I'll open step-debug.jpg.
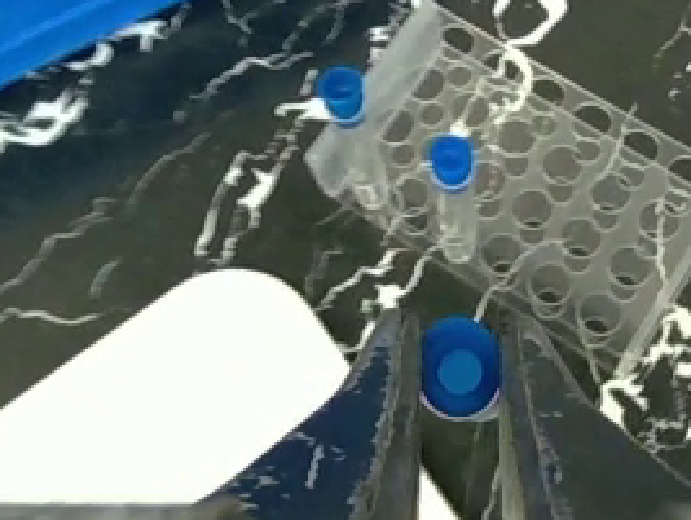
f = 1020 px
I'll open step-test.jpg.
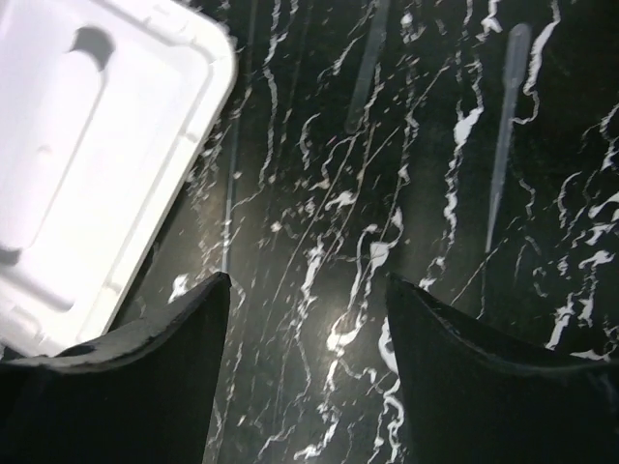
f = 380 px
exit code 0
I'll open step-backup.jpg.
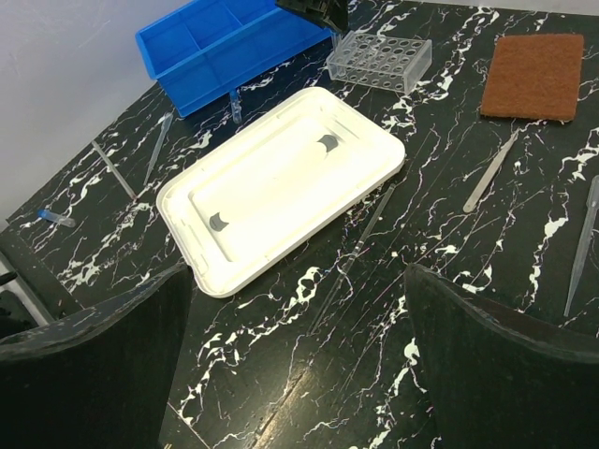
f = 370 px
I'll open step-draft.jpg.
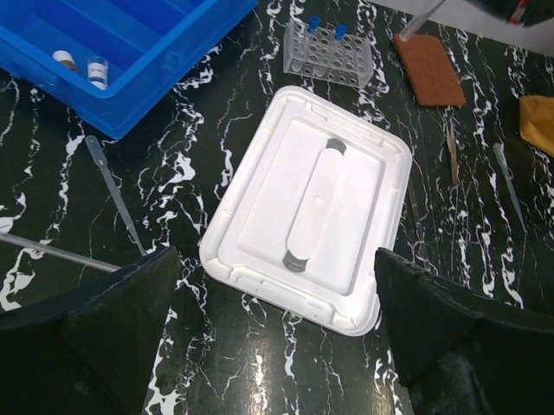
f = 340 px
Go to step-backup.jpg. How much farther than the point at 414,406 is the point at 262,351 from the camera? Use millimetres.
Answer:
About 63 mm.
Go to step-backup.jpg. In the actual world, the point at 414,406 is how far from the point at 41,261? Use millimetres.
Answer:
About 548 mm.
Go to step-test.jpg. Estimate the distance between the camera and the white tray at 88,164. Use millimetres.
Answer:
About 291 mm.
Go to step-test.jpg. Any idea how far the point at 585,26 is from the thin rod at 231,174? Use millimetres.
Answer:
About 265 mm.
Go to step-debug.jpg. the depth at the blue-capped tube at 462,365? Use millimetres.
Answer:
About 147 mm.
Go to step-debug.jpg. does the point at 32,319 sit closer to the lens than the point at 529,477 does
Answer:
No.
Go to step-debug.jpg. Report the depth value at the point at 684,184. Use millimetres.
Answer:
About 359 mm.
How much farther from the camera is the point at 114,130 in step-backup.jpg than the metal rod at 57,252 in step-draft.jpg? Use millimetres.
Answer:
335 mm.
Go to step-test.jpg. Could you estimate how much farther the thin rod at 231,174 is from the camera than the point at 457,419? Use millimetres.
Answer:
About 209 mm.
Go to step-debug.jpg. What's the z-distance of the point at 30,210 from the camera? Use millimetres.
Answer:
About 404 mm.
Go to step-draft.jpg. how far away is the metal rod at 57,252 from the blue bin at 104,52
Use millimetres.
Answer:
About 251 mm.
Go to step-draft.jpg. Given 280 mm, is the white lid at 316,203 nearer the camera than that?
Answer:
No.
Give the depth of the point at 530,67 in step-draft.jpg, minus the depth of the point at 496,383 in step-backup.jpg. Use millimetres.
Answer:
613 mm.
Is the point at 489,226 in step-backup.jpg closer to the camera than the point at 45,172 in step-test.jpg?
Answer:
No.
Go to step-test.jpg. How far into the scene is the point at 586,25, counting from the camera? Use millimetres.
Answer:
About 253 mm.
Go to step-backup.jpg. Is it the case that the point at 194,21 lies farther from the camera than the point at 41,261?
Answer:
Yes.
